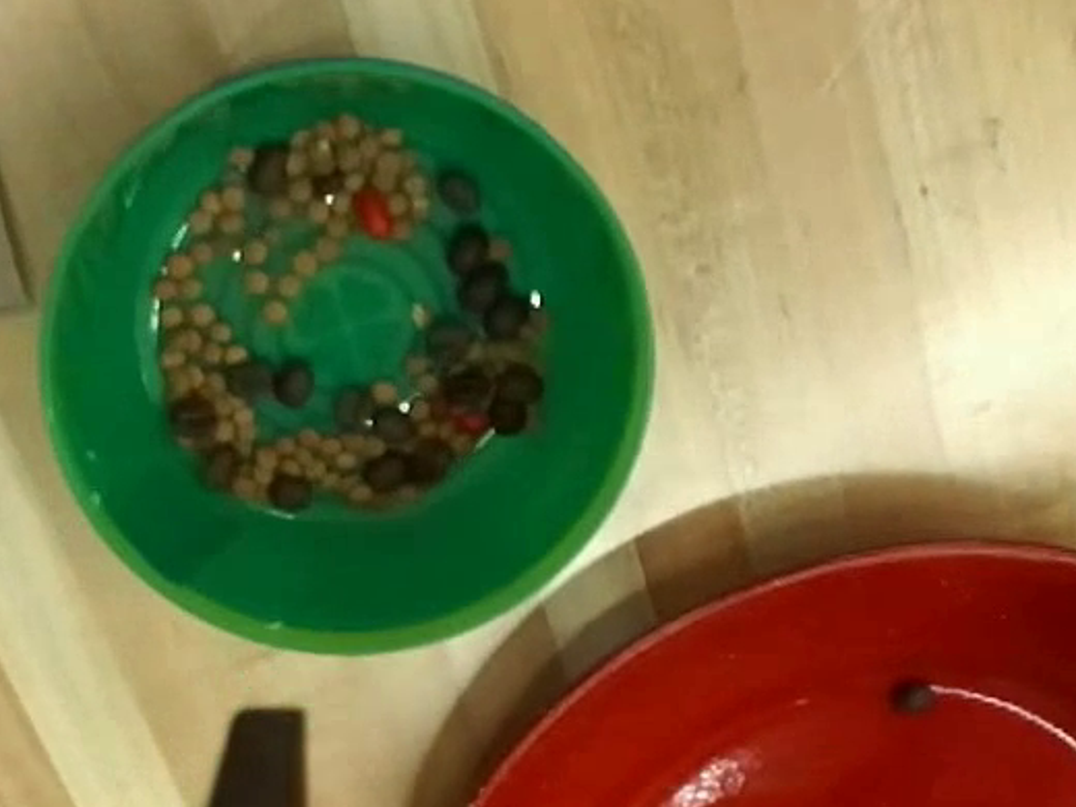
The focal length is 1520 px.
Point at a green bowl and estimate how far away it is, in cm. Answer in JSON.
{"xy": [344, 576], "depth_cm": 34.0}
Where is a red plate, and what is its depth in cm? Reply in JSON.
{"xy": [776, 675], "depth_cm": 38.0}
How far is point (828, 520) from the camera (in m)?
0.377
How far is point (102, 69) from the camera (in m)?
0.322
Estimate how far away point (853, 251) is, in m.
0.349
